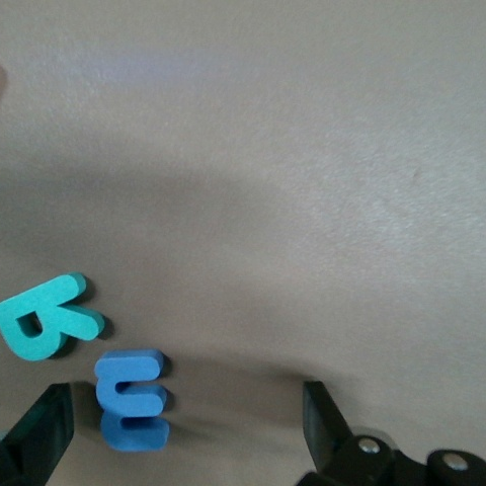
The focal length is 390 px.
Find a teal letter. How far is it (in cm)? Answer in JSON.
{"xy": [46, 317], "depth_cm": 13.9}
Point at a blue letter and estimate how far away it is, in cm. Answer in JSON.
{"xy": [132, 400], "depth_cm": 14.1}
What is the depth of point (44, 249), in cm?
14.4
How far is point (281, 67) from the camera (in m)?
0.13
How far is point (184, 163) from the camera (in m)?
0.14
